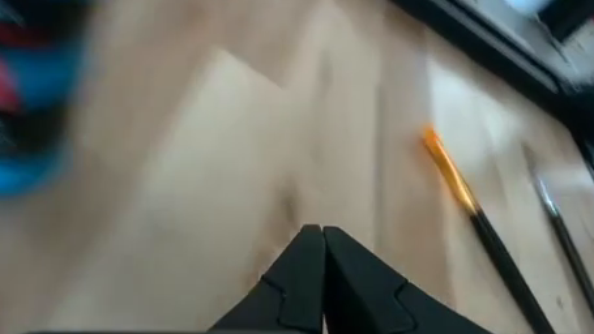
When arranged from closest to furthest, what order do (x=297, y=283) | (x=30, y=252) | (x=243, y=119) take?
(x=297, y=283) → (x=30, y=252) → (x=243, y=119)

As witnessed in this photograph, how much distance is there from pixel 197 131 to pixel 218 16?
8.2cm

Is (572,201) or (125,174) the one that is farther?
(572,201)

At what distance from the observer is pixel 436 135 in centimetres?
24.7

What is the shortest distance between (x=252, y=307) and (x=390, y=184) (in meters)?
0.147

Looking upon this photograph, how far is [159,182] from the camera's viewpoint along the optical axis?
0.134 metres

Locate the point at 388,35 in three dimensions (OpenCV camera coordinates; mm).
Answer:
(67, -96, 316)

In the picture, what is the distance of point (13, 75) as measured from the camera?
0.082 metres

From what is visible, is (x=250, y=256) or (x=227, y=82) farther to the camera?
(x=227, y=82)

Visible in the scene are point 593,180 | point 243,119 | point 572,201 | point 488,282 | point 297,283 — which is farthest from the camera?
point 593,180

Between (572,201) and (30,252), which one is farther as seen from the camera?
(572,201)

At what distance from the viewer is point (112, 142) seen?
133 millimetres

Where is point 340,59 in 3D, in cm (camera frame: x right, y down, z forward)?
(2.5, -6.3, 25.2)

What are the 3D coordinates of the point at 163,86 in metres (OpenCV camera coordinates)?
(-0.051, -0.031, 0.160)

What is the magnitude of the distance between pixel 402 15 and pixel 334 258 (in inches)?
12.75

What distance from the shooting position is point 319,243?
0.303 ft

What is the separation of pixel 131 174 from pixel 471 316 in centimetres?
14.6

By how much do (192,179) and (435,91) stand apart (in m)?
0.213

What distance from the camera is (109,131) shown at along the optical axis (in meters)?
0.135

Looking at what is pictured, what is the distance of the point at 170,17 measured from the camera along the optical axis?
0.189m

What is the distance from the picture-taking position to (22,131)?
94mm

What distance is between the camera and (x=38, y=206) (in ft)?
0.357

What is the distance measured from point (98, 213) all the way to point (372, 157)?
131mm
